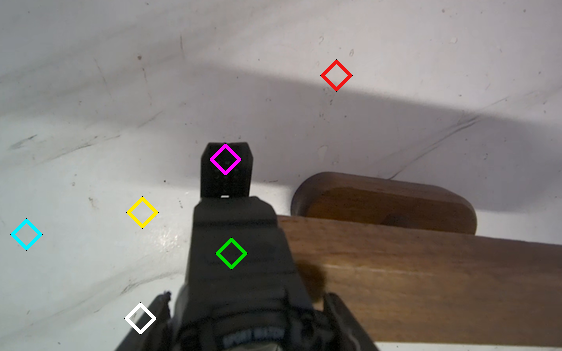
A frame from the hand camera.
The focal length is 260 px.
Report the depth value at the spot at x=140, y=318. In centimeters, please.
6.9 cm or so.

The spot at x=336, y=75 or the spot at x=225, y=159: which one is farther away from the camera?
The spot at x=336, y=75, I'd say.

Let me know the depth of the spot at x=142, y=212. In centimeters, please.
Somewhere near 16.1 cm.

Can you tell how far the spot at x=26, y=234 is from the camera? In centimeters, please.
14.7 cm or so.

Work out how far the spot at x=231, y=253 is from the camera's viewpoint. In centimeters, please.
About 7.6 cm from the camera.

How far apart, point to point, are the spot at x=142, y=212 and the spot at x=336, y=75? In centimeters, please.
I'd say 14.6 cm.

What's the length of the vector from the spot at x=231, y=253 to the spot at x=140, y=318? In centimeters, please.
Close to 2.9 cm.

